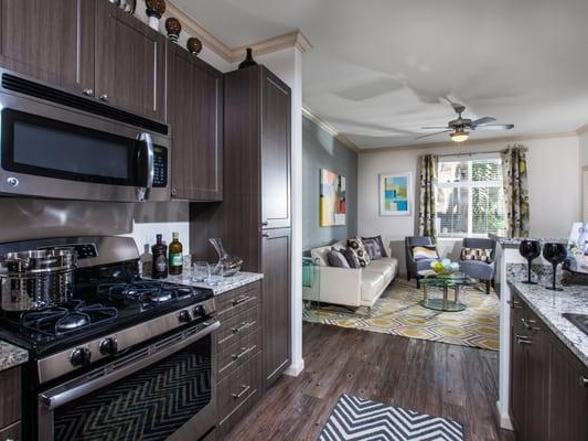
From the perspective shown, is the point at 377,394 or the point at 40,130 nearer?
the point at 40,130

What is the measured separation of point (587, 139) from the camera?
5.19 metres

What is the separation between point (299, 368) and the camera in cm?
266

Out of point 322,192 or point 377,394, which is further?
point 322,192

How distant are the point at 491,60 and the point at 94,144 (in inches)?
135

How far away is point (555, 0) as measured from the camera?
7.11ft

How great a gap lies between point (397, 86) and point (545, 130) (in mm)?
3640

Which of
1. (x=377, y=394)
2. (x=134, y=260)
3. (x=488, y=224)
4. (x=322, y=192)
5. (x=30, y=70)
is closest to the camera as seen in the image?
(x=30, y=70)

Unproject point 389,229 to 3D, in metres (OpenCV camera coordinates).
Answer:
(2.06, 0.20, 6.81)

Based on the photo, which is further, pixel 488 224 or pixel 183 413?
pixel 488 224

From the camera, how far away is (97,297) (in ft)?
5.20

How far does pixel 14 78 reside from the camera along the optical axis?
116 cm

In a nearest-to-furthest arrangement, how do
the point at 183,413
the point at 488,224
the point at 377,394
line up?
the point at 183,413
the point at 377,394
the point at 488,224

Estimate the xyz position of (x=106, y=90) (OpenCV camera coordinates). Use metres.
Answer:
(-0.88, -0.61, 1.52)

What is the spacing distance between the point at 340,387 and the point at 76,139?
7.61 ft

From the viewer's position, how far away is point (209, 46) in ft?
8.58

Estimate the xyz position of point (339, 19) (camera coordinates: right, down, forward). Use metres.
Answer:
(0.34, -1.51, 2.39)

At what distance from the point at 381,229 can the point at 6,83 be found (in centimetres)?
648

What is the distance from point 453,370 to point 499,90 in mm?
3223

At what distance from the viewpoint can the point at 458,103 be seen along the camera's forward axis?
4188mm

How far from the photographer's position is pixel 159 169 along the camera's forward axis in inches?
68.3

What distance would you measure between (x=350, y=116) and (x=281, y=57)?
7.48ft

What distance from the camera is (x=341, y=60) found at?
304 centimetres
